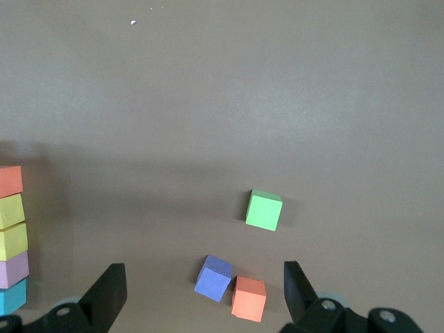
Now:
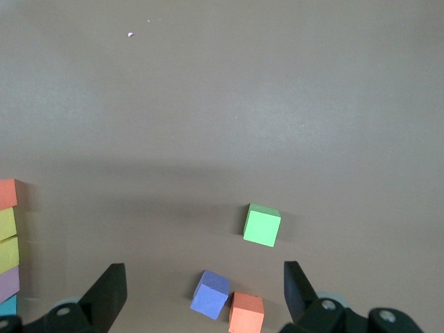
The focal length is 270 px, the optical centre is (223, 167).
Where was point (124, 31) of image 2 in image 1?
[127, 19]
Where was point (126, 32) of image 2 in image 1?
[129, 20]
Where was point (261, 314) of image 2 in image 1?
[263, 297]
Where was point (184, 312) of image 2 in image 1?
[189, 295]
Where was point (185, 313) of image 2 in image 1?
[190, 296]
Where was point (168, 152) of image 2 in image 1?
[172, 139]
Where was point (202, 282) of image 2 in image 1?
[205, 266]
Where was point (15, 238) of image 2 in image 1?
[23, 225]
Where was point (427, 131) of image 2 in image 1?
[428, 117]
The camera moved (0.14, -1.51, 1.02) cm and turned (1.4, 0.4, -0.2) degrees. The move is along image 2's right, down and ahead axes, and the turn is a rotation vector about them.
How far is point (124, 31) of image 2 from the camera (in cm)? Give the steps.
In image 1: (127, 19)
Lens distortion: small
Without the rotation = (127, 19) rotated by (-1.4, -0.4, 0.2) degrees = (127, 27)
Disparity in y = 27 - 31 = -4 px, too small to triangulate
Estimated depth ≈ 53.6 cm
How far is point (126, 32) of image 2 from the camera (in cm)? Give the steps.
In image 1: (129, 20)
Lens distortion: small
Without the rotation = (129, 20) rotated by (-1.4, -0.4, 0.2) degrees = (129, 28)
Disparity in y = 28 - 32 = -4 px, too small to triangulate
Estimated depth ≈ 53.6 cm
